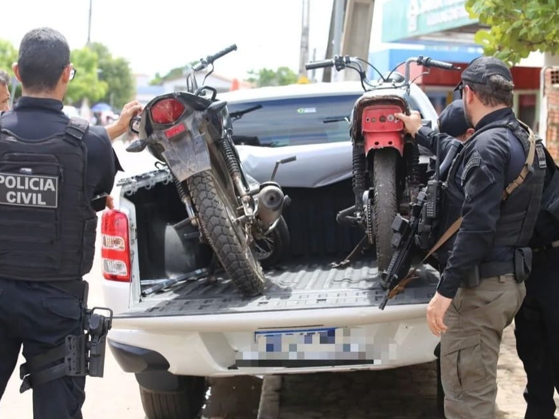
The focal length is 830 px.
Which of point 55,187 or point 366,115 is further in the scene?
point 366,115

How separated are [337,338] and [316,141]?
6.47ft

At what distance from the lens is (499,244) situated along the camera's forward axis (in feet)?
11.3

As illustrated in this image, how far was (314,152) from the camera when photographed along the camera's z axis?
16.8 feet

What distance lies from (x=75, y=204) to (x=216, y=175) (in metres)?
1.47

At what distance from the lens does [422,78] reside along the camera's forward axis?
17.5 m

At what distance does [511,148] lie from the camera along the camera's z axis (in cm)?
336

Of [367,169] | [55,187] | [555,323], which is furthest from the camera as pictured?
[367,169]

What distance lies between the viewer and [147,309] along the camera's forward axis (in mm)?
4061

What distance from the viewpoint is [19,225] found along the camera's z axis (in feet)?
10.1

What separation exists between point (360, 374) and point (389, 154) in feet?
6.00

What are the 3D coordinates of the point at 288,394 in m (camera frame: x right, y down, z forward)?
(0.06, 1.17, 5.24)

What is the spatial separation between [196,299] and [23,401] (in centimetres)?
183

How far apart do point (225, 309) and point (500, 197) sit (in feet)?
4.60

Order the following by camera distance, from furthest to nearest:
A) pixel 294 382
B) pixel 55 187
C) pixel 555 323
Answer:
1. pixel 294 382
2. pixel 555 323
3. pixel 55 187

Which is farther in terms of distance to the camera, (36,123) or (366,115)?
(366,115)

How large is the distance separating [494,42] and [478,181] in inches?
130

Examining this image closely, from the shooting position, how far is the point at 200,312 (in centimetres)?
391

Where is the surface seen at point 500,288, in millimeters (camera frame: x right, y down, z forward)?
(918, 330, 3470)

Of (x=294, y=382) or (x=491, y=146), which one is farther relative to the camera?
(x=294, y=382)

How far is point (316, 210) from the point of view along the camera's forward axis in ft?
18.0

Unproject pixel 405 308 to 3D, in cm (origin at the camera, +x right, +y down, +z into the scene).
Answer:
(58, 45, 382)

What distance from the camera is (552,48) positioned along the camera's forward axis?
6142 millimetres
